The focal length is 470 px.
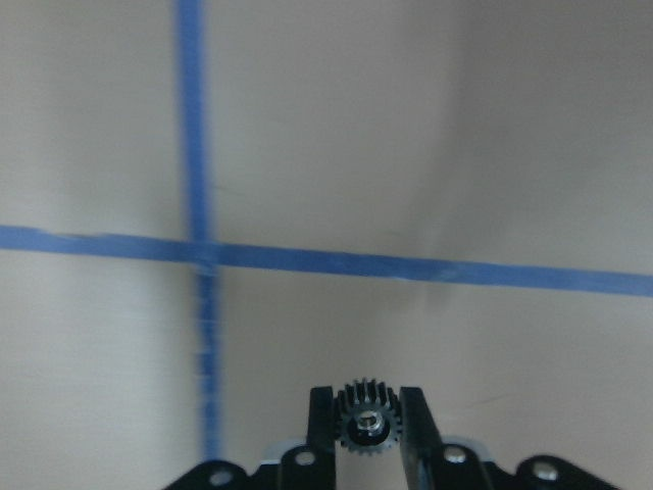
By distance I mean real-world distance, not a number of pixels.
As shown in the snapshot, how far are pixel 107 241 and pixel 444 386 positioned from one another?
0.16m

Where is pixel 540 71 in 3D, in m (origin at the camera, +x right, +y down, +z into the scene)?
(0.081, -0.068, 0.182)

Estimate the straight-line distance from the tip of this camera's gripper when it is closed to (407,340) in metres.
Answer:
0.06

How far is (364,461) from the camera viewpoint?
112mm

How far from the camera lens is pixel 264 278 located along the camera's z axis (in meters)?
0.20

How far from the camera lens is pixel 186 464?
232 millimetres

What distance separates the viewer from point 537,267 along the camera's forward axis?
0.677ft

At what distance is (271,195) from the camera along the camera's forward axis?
0.19 meters

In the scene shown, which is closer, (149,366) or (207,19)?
(207,19)

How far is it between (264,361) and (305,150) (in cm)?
9.7

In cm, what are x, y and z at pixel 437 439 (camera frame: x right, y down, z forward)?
(2.7, 4.9, 12.0)

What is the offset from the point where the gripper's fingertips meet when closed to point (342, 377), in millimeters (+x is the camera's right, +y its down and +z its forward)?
(-6, 3, 59)

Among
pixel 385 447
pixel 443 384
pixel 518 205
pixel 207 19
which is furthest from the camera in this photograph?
pixel 443 384

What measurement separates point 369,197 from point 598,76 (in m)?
0.10

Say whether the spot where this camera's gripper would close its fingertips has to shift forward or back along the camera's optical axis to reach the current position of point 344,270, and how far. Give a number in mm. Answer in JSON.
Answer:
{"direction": "forward", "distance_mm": 44}

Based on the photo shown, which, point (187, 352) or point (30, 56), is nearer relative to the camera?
point (30, 56)

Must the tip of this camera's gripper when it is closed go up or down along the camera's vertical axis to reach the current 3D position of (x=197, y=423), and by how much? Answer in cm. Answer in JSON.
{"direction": "down", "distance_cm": 2.6}

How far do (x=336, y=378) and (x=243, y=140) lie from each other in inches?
4.50

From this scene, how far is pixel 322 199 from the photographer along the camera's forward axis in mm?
194

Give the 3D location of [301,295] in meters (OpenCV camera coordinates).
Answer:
(-0.012, 0.021, 0.207)

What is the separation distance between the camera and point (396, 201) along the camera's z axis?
0.642ft

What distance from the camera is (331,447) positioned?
119 mm

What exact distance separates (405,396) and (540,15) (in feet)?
0.48

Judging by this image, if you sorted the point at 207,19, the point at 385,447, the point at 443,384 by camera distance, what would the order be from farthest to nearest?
the point at 443,384 → the point at 207,19 → the point at 385,447

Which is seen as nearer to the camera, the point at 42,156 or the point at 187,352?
the point at 42,156

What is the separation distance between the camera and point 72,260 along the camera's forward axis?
199 mm

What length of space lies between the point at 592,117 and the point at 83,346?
23.6 cm
